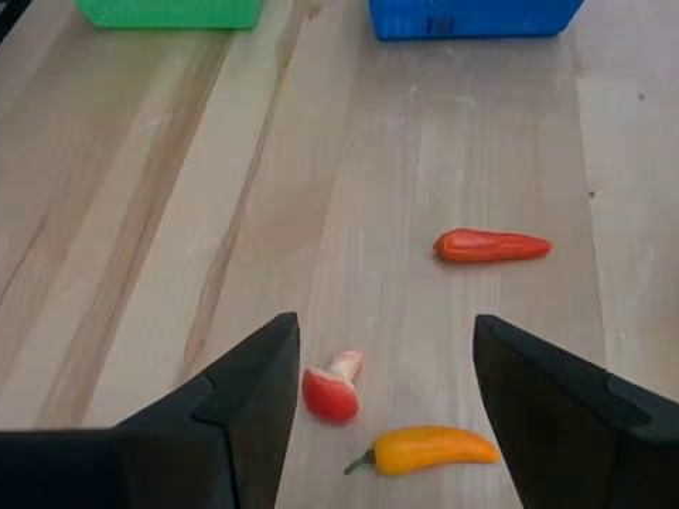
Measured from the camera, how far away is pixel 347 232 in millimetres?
246

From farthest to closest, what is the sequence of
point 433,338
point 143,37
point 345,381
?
point 143,37 → point 433,338 → point 345,381

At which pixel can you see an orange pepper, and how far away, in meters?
(434, 451), 0.181 meters

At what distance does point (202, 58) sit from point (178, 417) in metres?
0.32

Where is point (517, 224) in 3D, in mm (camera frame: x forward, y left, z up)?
(240, -93, 16)

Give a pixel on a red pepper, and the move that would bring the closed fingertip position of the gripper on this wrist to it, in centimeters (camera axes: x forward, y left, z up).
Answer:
[494,246], offset (11.6, -6.5, 2.3)

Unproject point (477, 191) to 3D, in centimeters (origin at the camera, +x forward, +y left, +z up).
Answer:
(25.2, -7.6, 3.5)

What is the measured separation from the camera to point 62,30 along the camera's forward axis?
35.3cm

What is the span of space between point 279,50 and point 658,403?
317 mm

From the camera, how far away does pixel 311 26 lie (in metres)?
0.33

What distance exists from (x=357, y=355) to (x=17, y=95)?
304 millimetres

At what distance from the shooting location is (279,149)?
27.8 cm

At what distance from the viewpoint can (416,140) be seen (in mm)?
273

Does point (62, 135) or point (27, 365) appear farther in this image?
point (62, 135)

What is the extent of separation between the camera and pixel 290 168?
0.27 meters

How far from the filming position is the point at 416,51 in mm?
311

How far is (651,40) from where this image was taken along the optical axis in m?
0.30

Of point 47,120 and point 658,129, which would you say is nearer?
point 658,129

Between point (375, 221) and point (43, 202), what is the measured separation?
198 millimetres
